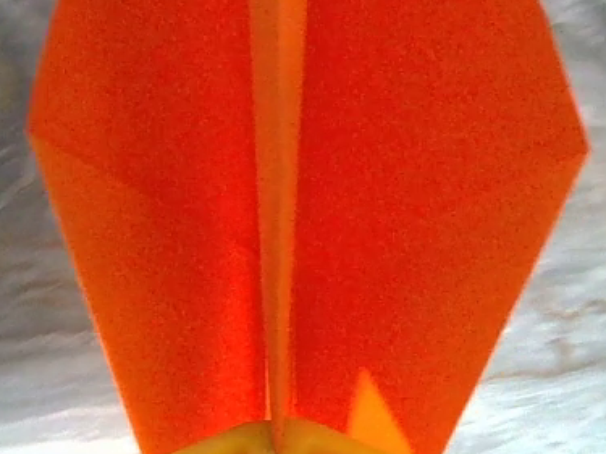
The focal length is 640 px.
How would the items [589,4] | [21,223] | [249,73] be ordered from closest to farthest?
[249,73] → [21,223] → [589,4]

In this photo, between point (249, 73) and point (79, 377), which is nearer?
point (249, 73)

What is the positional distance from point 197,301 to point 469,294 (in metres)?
0.04

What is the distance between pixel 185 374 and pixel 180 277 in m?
0.02

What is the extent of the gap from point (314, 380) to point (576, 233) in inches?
3.68

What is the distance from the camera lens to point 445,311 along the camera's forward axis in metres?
0.11

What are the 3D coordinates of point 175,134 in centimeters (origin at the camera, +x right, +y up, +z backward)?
(-1.9, 1.4, -9.5)

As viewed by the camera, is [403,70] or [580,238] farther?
[580,238]

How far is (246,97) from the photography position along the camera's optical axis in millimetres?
95

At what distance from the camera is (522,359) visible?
0.544ft

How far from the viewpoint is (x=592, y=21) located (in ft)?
0.52

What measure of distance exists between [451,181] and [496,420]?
89mm

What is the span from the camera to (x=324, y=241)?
10.1 centimetres

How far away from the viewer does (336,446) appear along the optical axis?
80 mm

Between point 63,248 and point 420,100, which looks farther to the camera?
point 63,248

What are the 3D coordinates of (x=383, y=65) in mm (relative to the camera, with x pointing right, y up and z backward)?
(12, 24, -96)

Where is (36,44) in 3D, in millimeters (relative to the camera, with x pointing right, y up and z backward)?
(-49, 34, -114)

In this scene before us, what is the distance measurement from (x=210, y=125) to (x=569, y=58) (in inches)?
4.08

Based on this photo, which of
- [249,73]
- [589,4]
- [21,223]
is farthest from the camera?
[589,4]

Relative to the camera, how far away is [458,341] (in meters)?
0.11

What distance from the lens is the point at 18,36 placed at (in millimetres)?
112

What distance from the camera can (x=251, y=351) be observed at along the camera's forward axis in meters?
0.10
